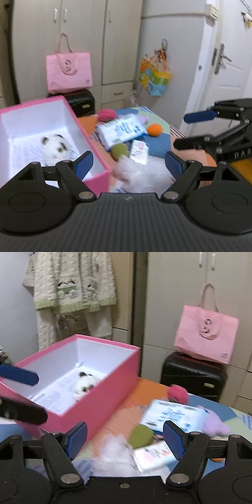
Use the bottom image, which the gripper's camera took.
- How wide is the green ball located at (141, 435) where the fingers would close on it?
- 41 mm
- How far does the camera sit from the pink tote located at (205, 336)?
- 881 mm
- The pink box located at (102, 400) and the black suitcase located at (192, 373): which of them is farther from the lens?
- The black suitcase
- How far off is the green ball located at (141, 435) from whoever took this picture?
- 323 mm
